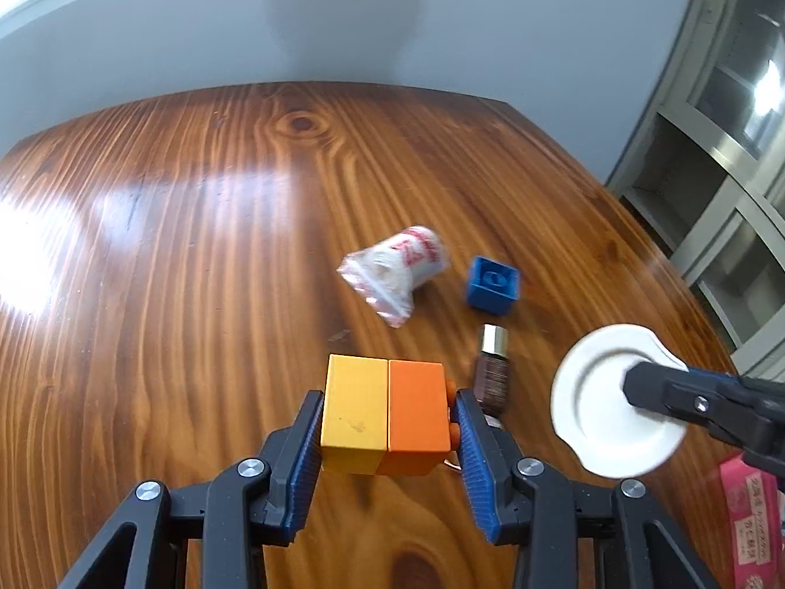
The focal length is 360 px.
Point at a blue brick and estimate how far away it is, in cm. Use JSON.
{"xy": [494, 283], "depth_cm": 24.9}
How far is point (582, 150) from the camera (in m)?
0.878
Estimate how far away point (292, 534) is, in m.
0.066
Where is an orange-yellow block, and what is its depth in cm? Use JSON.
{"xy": [419, 422], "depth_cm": 10.2}
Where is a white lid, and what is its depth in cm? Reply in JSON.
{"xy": [616, 440], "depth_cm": 12.0}
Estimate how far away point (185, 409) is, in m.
0.168
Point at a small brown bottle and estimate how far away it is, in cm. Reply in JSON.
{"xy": [490, 385], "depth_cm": 19.1}
